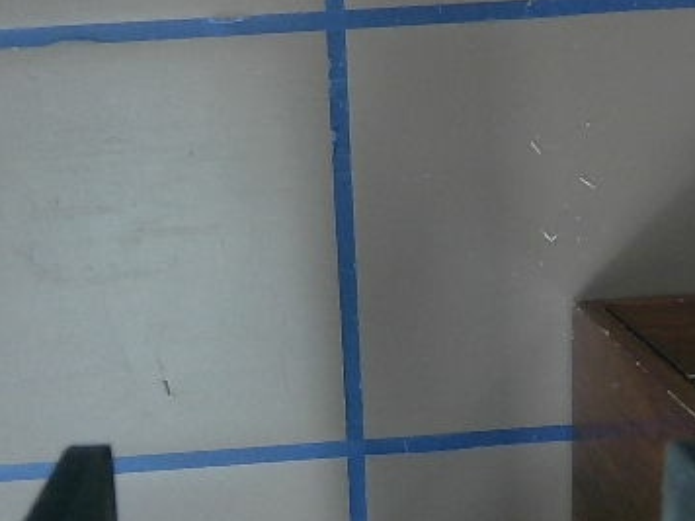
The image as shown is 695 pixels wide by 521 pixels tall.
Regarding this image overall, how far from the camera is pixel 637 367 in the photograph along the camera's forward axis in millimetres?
418

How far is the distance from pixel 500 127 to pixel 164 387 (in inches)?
9.07

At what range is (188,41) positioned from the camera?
457 millimetres

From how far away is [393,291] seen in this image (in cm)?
49.9

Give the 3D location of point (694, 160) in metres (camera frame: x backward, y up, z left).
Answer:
(-0.489, 0.053, -0.185)

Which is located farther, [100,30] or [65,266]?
[65,266]

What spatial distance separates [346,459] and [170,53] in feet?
0.80

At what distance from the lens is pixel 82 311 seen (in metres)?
0.49

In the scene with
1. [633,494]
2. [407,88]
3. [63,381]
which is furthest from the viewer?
[63,381]

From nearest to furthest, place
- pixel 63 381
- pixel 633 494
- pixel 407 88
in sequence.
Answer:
pixel 633 494, pixel 407 88, pixel 63 381

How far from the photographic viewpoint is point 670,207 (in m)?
0.49

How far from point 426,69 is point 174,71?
12.9 cm

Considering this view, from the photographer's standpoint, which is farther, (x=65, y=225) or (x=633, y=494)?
(x=65, y=225)

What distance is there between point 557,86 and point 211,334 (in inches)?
8.93

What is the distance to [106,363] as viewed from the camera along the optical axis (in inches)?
19.73

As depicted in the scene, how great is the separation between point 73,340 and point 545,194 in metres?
0.27

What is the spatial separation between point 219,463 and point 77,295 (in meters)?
0.12

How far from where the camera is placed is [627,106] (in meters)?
0.48

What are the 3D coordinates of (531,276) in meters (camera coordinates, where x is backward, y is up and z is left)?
(-0.501, -0.008, -0.100)

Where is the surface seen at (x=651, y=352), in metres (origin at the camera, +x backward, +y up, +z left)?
(-0.427, -0.042, -0.139)

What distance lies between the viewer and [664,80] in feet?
1.56

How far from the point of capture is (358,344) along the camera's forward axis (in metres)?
0.51

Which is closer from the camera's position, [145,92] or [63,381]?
[145,92]
